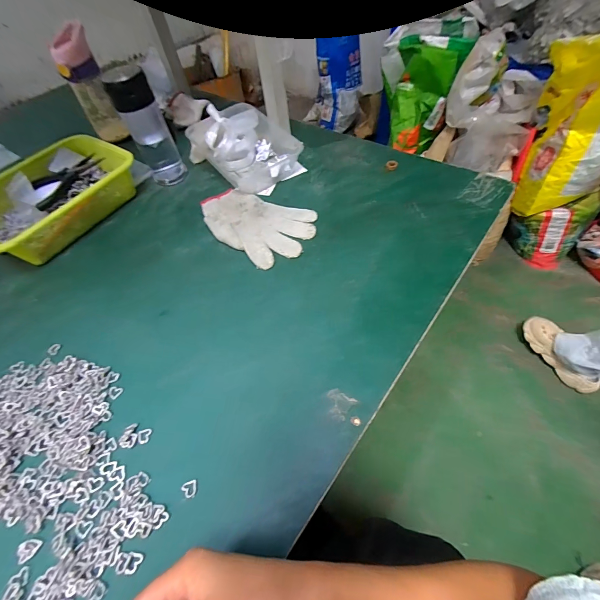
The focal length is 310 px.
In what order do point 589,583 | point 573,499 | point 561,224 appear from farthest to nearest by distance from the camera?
point 561,224 > point 573,499 > point 589,583

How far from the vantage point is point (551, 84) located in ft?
3.168

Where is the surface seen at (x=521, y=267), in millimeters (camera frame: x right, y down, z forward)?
(907, -133, 1268)

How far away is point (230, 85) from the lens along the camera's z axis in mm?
1913

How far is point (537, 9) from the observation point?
1170mm

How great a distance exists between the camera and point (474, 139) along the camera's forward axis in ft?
3.570

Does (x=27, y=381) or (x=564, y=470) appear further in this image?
(x=564, y=470)

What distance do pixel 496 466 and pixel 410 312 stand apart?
2.805 ft

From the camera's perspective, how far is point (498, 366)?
3.537 feet

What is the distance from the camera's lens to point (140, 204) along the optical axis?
57.9 centimetres

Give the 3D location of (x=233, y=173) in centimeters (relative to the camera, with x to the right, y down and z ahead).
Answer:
(-12.7, -23.9, 58.8)

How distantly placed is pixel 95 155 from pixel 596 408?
1.552 m

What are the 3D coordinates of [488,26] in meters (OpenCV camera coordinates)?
(0.730, -1.060, 1.200)

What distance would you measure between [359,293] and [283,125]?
404mm

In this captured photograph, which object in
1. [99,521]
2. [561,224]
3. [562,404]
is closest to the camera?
[99,521]

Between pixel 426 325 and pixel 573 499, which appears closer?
pixel 426 325

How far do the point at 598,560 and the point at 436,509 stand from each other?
0.380 metres

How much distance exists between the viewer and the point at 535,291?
1196 mm

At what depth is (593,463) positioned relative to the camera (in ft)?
2.897

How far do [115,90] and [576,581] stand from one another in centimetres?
72.8

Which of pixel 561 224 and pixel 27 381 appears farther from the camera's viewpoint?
pixel 561 224

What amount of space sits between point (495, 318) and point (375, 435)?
2.126 feet

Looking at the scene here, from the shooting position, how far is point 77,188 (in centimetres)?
53.8
